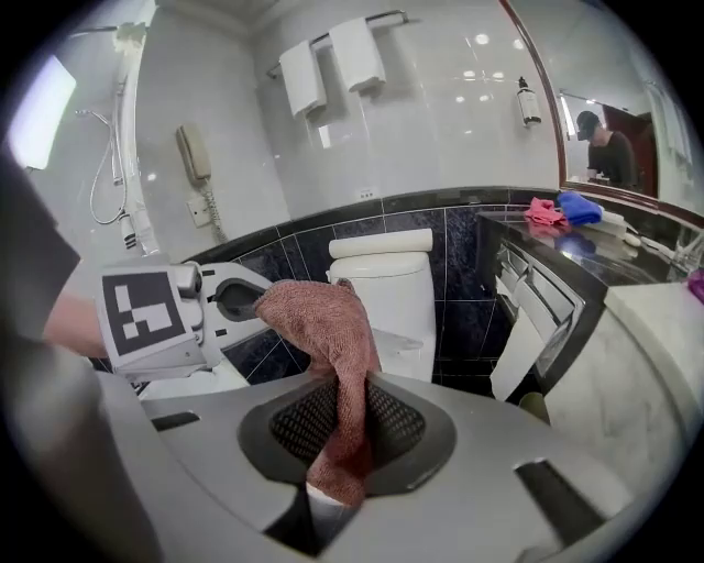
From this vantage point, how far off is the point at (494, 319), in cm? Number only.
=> 64.0
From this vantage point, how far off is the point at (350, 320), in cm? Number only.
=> 10.5
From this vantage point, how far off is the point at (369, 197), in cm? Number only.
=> 59.3
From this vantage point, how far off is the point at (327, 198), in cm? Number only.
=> 65.0
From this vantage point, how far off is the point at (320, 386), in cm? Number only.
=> 8.0
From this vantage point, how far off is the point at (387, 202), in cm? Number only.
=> 57.9
